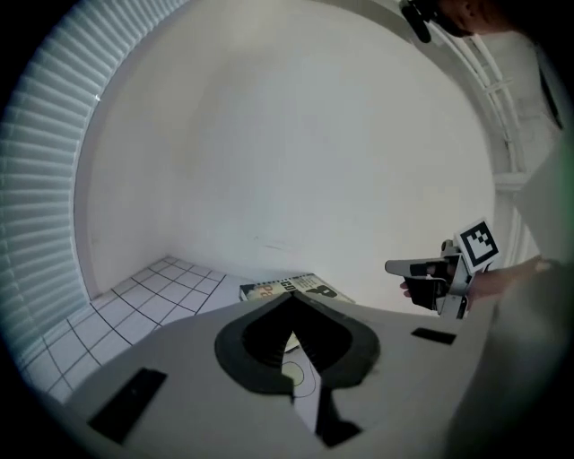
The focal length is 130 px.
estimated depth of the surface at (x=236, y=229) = 15.9 inches.
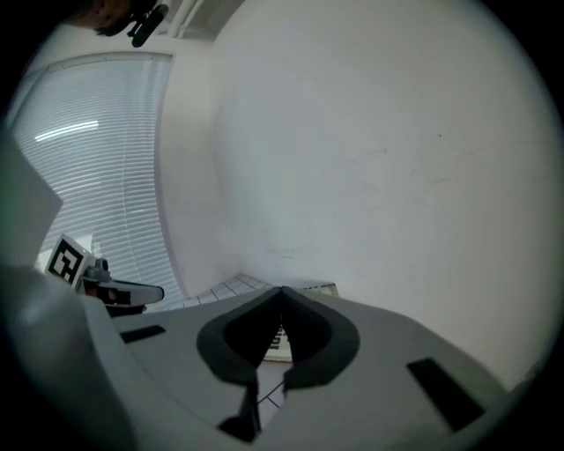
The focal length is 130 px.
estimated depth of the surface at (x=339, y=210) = 10.5 inches.
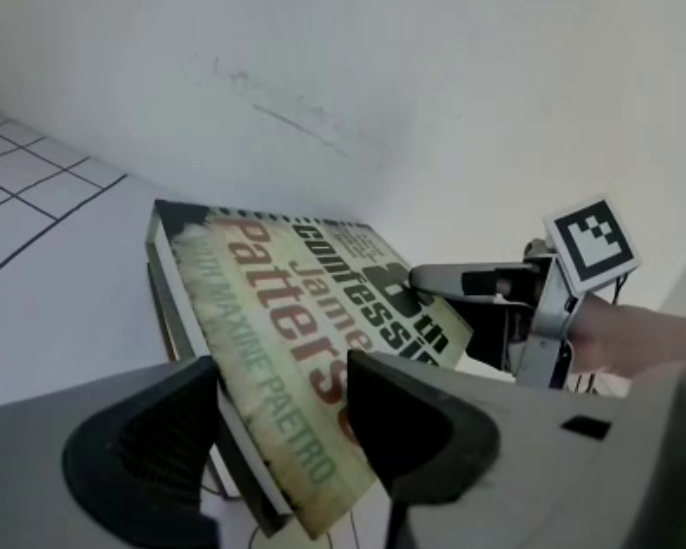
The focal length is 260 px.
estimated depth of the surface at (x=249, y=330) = 3.8 inches.
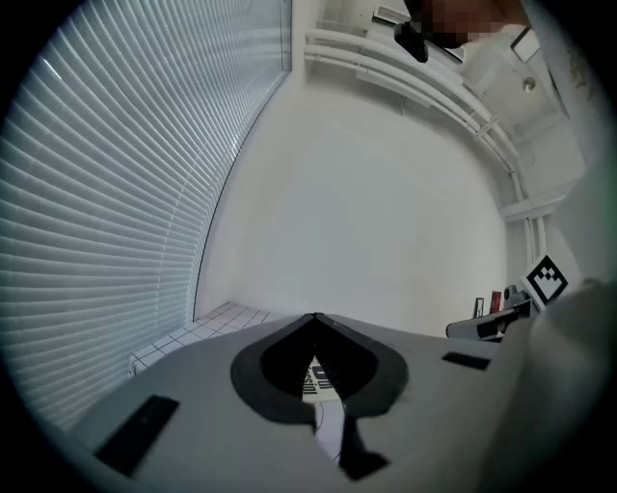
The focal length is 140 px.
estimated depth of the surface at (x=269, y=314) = 27.9 inches.
